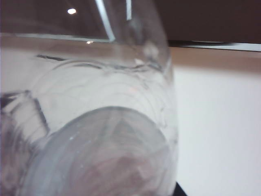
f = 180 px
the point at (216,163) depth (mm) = 202
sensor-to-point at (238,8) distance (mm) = 352
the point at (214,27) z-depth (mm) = 395
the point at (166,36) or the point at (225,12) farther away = point at (166,36)
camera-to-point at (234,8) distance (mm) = 356
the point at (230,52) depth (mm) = 408
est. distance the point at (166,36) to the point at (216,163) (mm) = 342
